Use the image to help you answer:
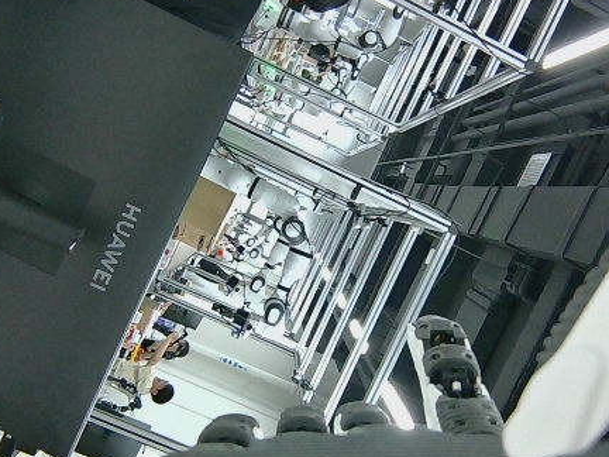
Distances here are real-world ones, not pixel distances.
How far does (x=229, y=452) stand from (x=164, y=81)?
0.610 m

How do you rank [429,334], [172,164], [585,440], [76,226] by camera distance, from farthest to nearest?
1. [172,164]
2. [76,226]
3. [429,334]
4. [585,440]

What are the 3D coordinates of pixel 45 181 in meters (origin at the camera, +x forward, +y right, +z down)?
(0.761, -0.296, -0.054)

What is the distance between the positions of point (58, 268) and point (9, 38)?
0.881ft

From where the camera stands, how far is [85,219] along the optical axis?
2.487 ft

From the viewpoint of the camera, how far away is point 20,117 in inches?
30.09

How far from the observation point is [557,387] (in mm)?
180

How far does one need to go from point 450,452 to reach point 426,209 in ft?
7.147

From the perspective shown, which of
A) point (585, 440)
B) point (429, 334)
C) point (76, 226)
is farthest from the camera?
point (76, 226)

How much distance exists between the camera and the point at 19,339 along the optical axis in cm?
76.9

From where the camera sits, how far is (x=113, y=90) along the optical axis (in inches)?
29.74

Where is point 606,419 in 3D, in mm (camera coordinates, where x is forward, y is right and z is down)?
(165, 78, 50)

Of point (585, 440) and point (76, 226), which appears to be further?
point (76, 226)

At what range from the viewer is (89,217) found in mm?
758

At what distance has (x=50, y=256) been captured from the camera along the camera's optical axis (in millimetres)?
759

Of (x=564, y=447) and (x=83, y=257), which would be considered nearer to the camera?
(x=564, y=447)

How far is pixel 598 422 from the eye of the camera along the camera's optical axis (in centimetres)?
16.7

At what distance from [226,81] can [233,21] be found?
34.90 inches

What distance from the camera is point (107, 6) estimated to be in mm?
759

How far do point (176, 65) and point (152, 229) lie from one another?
0.612ft

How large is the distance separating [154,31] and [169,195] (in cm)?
18.4

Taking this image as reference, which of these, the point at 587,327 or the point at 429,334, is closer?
the point at 587,327

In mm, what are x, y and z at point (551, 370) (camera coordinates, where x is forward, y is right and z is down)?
(185, 72, 41)
